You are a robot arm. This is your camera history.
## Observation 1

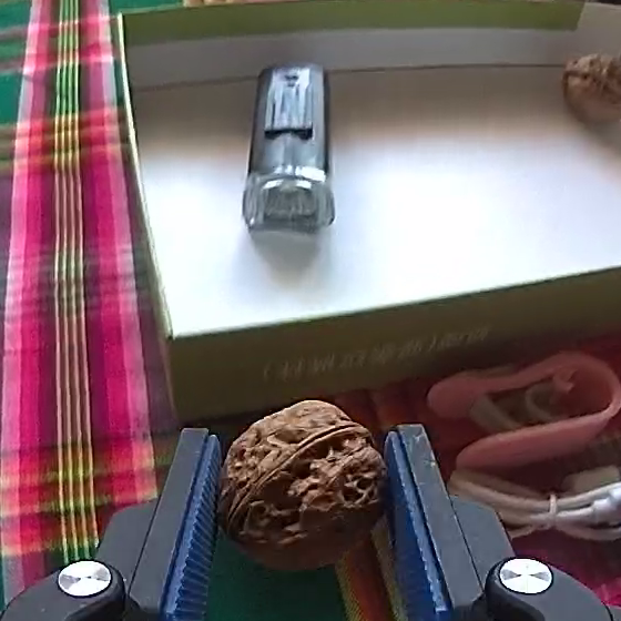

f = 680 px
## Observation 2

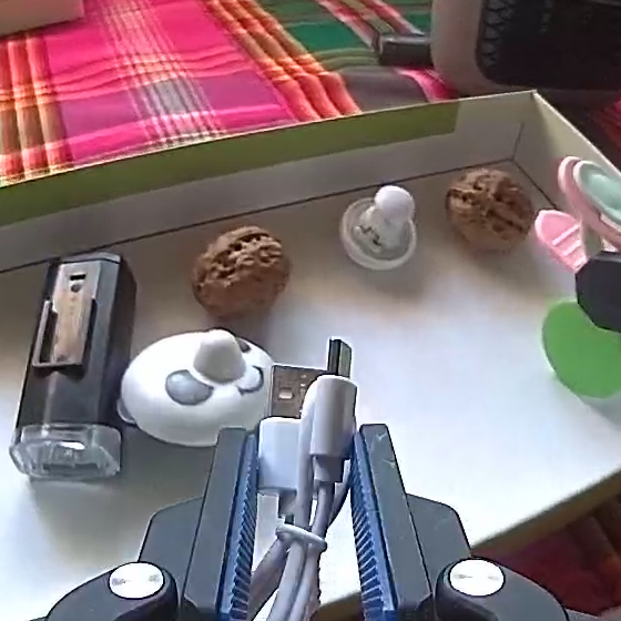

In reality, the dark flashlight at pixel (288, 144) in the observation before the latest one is 2.4 cm wide.
